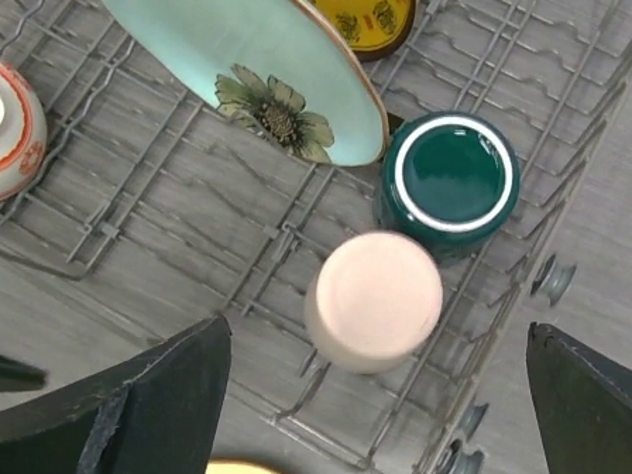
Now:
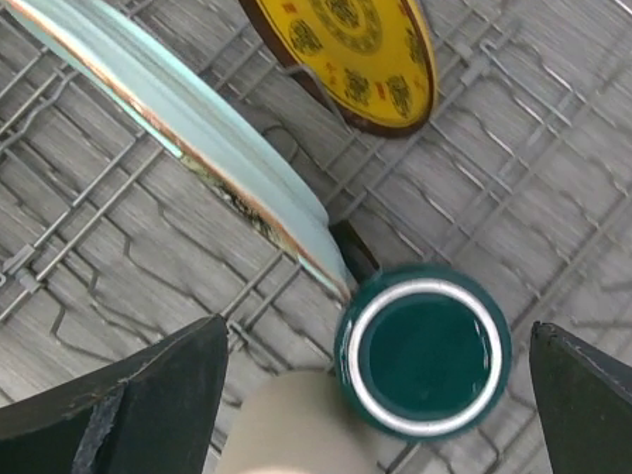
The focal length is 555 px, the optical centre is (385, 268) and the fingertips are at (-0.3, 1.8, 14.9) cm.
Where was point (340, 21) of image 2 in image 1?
out of view
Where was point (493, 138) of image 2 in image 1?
[461, 51]
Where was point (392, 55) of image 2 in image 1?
out of view
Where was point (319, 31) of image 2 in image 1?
out of view
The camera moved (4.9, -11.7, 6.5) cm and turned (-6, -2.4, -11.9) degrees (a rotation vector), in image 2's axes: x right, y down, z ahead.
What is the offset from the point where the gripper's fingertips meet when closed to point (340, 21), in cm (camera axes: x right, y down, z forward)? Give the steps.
Match in image 1: out of view, so can't triangulate
Estimated depth ≈ 29.5 cm
Right of the camera = (x − centre x) × depth ÷ focal length = (340 − 385) × 29.5 ÷ 555 = -2.4 cm
Down from the camera = (y − centre y) × depth ÷ focal length = (21 − 268) × 29.5 ÷ 555 = -13.1 cm
Offset = (right, down, depth) − fingertips = (-2.4, -13.1, 29.5) − (-0.3, 1.8, 14.9) = (-2.1, -14.9, 14.6) cm
Would closing now pinch that exact spot? no
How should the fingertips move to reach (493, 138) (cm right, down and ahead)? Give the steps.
Match in image 1: (461, 51)
Lens distortion: small
Corrected for the turn = (461, 51) rotated by (6, 2.4, 11.9) degrees = (541, 4)
Shift in y = 4 − 138 = -134 px
Pixels from centre = 4 − 268 = -264 px
Depth = (focal length × move down − pixels from centre × move ahead) ÷ shift = (555 × (-11.7) − (-264) × 6.5) ÷ (-134) = (-6493.5 − (-1716)) ÷ (-134) = -4777.5 ÷ (-134) = 35.7 cm
Right of the camera = (x − centre x) × depth ÷ focal length = (493 − 385) × 35.7 ÷ 555 = 6.9 cm
Down from the camera = (y − centre y) × depth ÷ focal length = (138 − 268) × 35.7 ÷ 555 = -8.4 cm
Offset = (right, down, depth) − fingertips = (6.9, -8.4, 35.7) − (-0.3, 1.8, 14.9) = (7.2, -10.2, 20.8) cm
Would closing now pinch that exact spot? no
